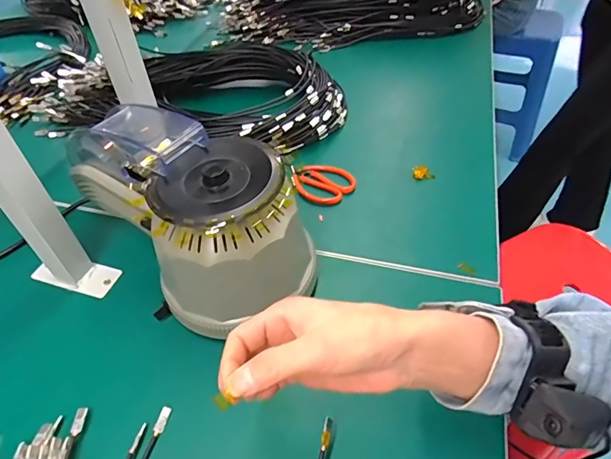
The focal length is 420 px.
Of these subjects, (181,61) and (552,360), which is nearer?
(552,360)

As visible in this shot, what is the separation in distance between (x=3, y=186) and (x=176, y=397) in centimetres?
23.9

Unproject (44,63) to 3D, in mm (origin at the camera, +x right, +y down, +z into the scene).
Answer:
(-512, -325, 830)

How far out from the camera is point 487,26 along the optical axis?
2.957ft

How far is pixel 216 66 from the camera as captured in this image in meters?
0.744

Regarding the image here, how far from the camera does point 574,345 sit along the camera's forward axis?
29.4 centimetres

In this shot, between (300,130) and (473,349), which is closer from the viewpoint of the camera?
(473,349)

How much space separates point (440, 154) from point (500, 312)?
0.346 metres

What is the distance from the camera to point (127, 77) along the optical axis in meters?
0.486

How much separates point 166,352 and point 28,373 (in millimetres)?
137

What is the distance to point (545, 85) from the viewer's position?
164.9cm

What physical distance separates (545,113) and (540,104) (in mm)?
42

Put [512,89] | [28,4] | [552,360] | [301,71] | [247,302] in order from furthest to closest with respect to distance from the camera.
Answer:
[512,89]
[28,4]
[301,71]
[247,302]
[552,360]

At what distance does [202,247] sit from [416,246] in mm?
288

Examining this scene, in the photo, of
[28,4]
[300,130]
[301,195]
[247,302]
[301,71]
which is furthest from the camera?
[28,4]

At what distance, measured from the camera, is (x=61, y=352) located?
424 millimetres

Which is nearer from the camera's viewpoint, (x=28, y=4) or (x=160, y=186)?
(x=160, y=186)

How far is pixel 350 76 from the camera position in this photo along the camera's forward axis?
2.927ft

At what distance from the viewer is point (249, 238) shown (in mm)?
353

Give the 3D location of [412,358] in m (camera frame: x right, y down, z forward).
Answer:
(0.066, 0.079, 0.259)

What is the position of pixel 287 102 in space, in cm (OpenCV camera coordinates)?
(-2.7, -18.7, 62.5)

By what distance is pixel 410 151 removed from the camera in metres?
0.637

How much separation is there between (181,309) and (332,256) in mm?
173
